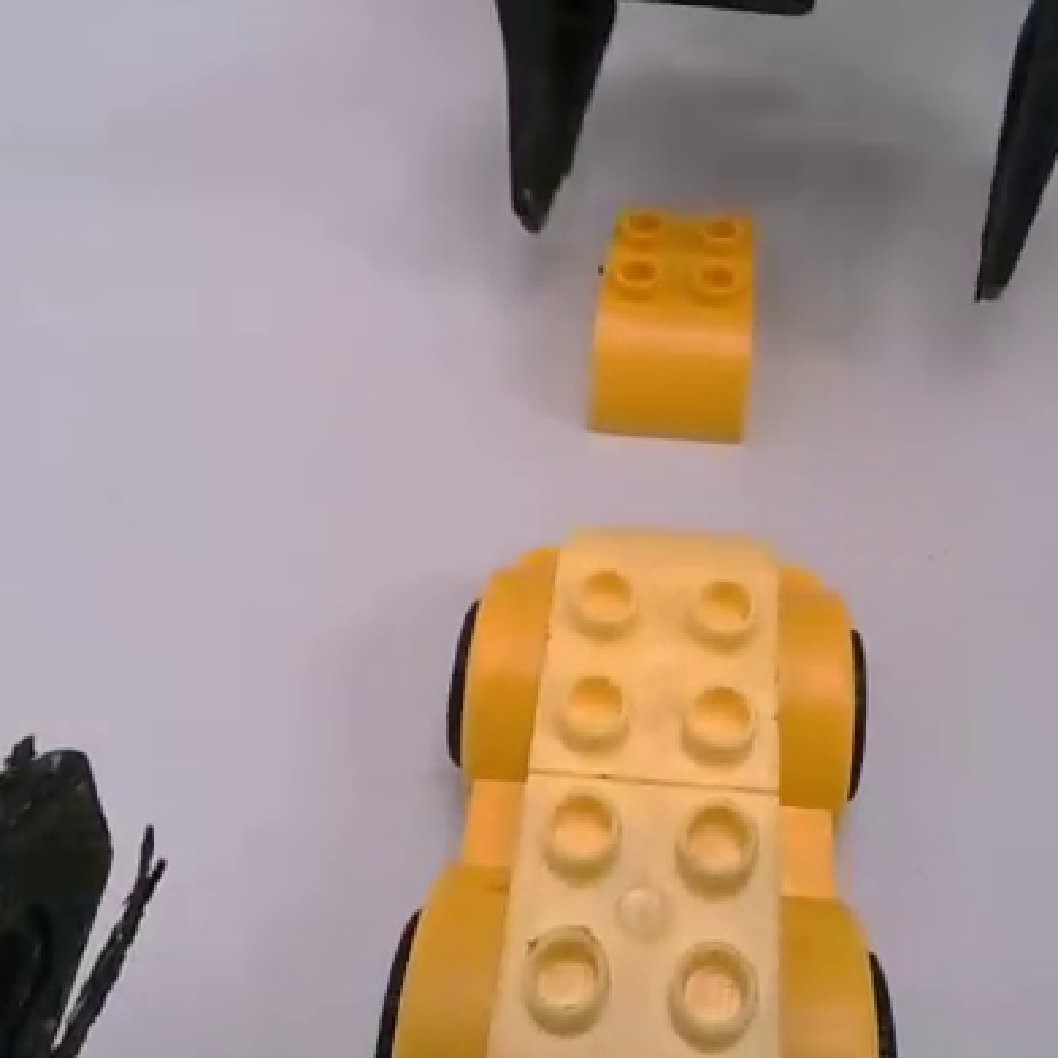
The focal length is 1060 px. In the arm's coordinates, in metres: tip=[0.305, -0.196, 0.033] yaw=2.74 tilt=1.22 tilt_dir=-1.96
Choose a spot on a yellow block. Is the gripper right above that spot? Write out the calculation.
Yellow block: at (672, 350)
Where the gripper would land: (629, 933)
Offset right in the picture ≈ 0.011 m
Offset up in the picture ≈ 0.115 m
Picture right, in the arm's axes = (cos(yaw), sin(yaw)) = (cos(2.74), sin(2.74)) = (-0.920, 0.391)
Picture up, in the arm's axes = (-sin(yaw), cos(yaw)) = (-0.391, -0.920)
Move = offset right · picture right + offset up · picture up = 0.011 · (-0.920, 0.391) + 0.115 · (-0.391, -0.920) = (-0.055, -0.101) m
New position = tip + move = (0.305, -0.196) + (-0.055, -0.101) = (0.250, -0.297) m
Length of the move = √((-0.055)² + (-0.101)²) = 0.115 m
Lined up (within 0.02 m)? 0.115 ≥ 0.02, so no
